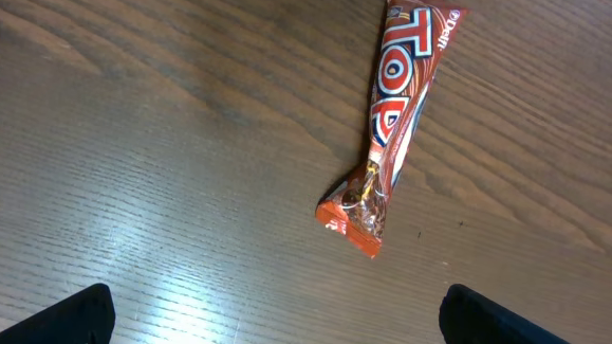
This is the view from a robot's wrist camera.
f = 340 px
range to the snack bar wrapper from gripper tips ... 200 mm
